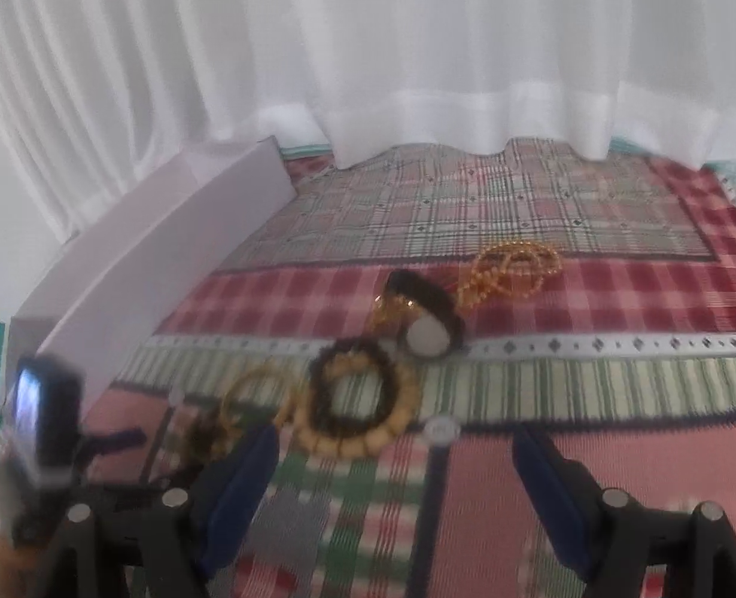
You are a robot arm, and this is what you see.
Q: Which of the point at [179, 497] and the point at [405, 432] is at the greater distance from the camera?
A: the point at [405, 432]
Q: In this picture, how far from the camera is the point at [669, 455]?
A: 15.2 cm
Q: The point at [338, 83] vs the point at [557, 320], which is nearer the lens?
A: the point at [557, 320]
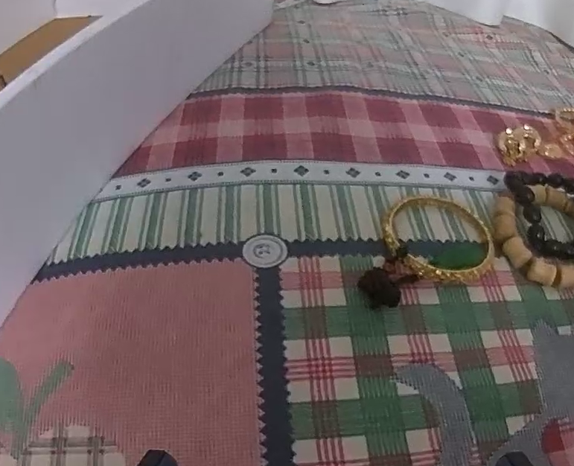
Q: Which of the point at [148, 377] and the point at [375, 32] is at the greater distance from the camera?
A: the point at [375, 32]
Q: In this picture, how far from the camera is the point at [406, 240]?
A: 25.1 cm
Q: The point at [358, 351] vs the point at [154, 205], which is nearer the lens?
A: the point at [358, 351]
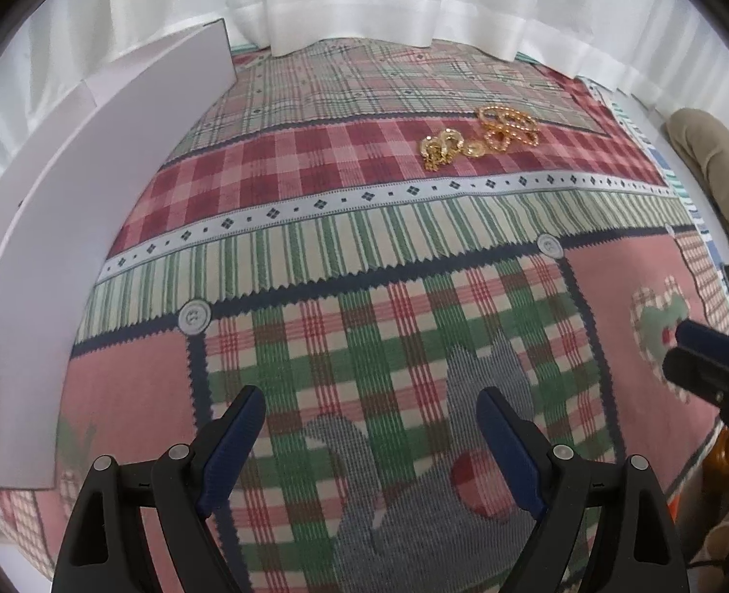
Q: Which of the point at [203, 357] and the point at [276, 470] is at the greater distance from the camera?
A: the point at [203, 357]
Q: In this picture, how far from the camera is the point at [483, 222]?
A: 18.9 cm
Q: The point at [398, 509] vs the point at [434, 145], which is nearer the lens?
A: the point at [398, 509]
